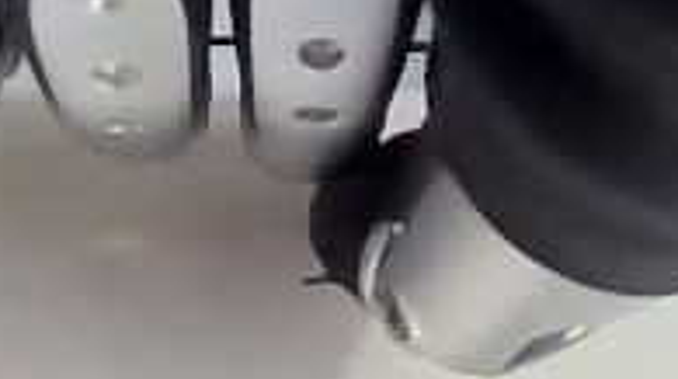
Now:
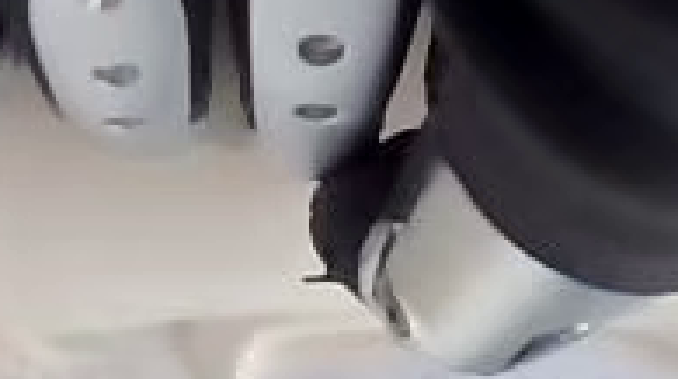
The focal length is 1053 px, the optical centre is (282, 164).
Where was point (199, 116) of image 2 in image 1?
on the gripper
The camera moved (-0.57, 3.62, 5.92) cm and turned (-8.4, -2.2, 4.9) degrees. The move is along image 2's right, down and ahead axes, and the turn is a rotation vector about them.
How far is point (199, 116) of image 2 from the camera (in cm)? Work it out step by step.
In image 1: it moves with the camera, so can't triangulate
Depth ≈ 11.2 cm
